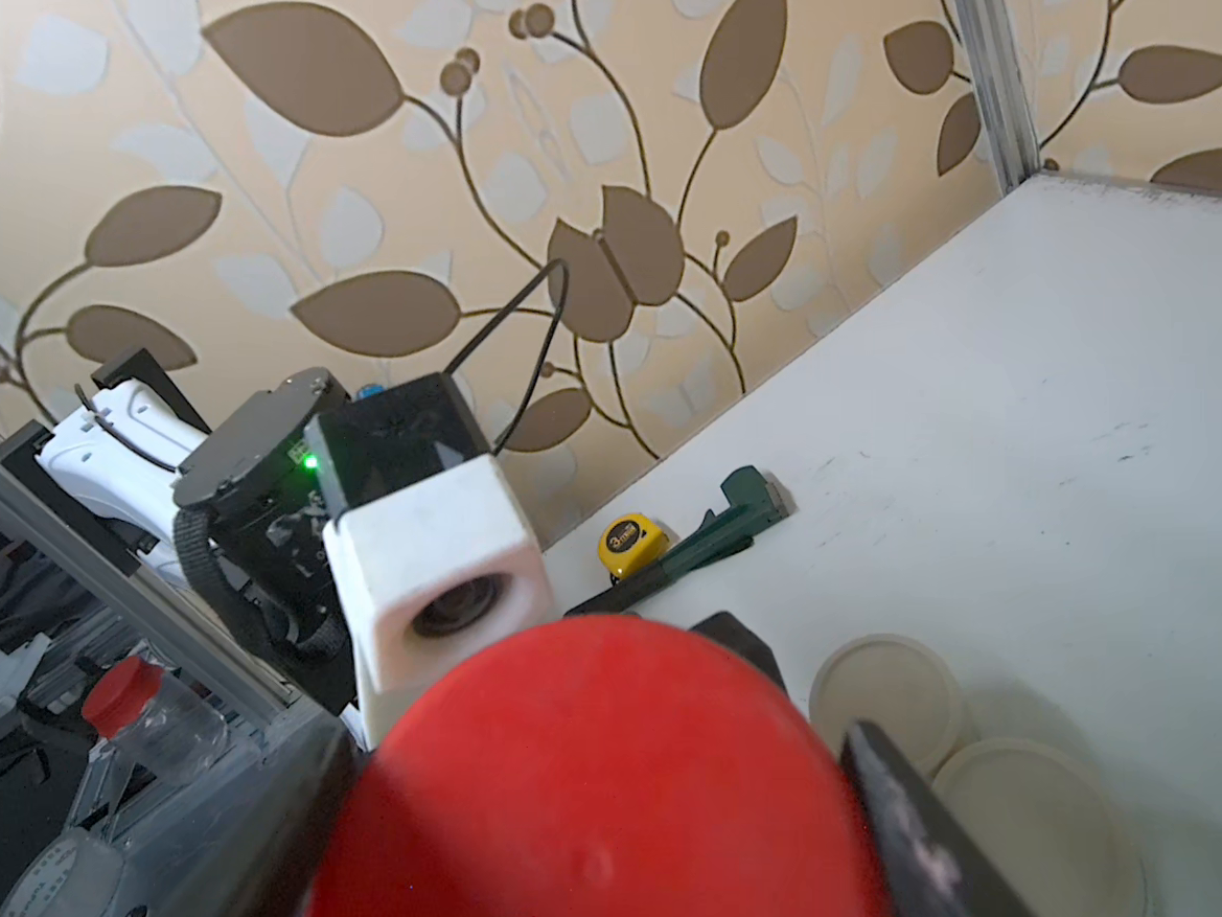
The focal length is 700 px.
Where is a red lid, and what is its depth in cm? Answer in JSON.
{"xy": [603, 822], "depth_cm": 7.9}
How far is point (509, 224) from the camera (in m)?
0.694
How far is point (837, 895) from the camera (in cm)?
7.3
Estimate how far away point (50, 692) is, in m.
1.161
